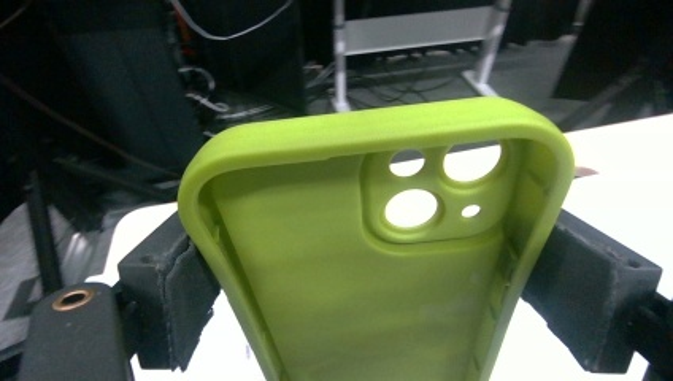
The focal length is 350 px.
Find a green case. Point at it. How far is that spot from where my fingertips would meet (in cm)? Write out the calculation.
Where the fingertips would meet: pixel (365, 213), depth ≈ 11.4 cm
Green case: pixel (372, 300), depth ≈ 8.9 cm
Ahead = object depth − fingertip depth = 8.9 − 11.4 = -2.5 cm
Right of the fingertips ≈ 0.0 cm
Down from the fingertips ≈ 2.1 cm
Total distance = √(ahead² + right² + down²) = √((-2.5)² + 0.0² + 2.1²) = 3.3 cm
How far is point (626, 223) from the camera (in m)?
0.338
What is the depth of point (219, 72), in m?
1.452
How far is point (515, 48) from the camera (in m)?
2.117
